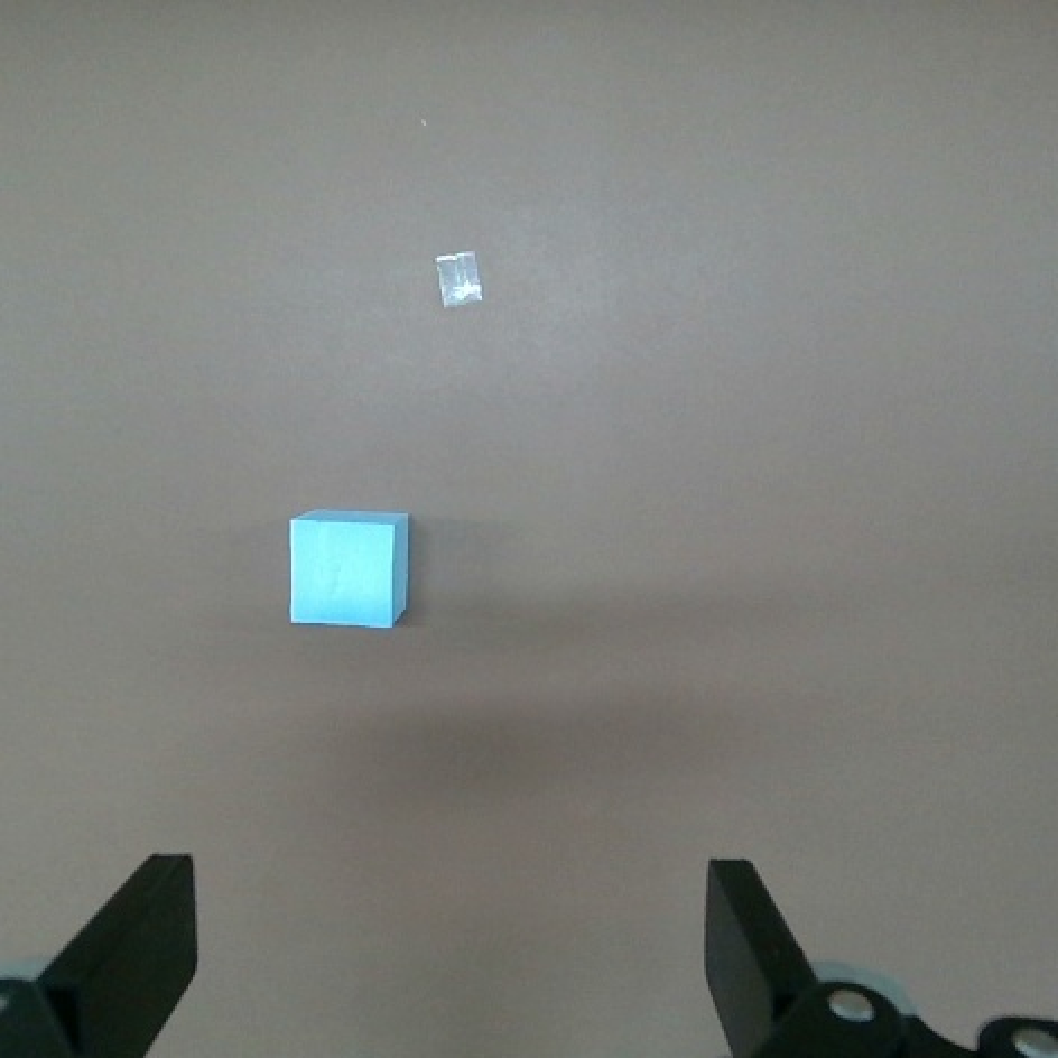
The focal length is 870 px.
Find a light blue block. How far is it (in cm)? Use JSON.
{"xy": [350, 554], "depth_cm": 49.6}
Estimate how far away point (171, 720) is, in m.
0.582
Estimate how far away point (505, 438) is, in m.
0.545
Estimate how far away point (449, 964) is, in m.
0.609
